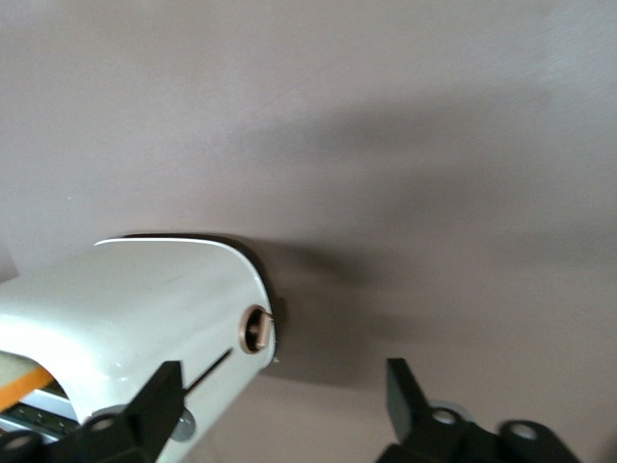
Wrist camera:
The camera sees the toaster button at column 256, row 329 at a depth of 31.0 cm.
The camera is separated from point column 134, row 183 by 38.2 cm.
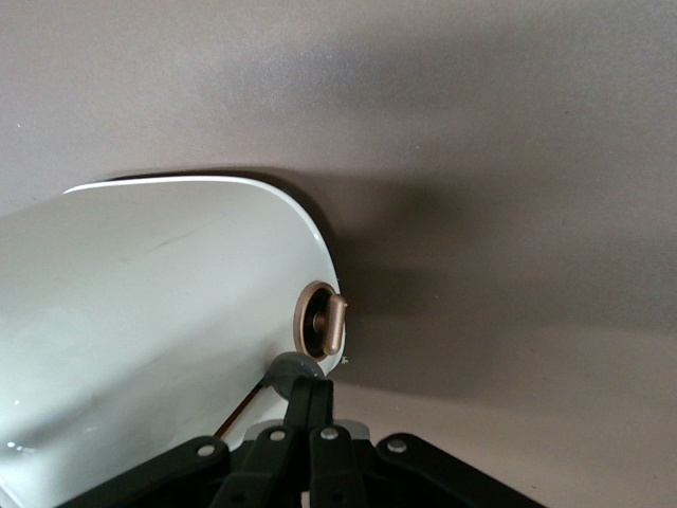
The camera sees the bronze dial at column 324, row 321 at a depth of 20.1 cm.
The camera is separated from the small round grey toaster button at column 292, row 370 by 16.2 cm.
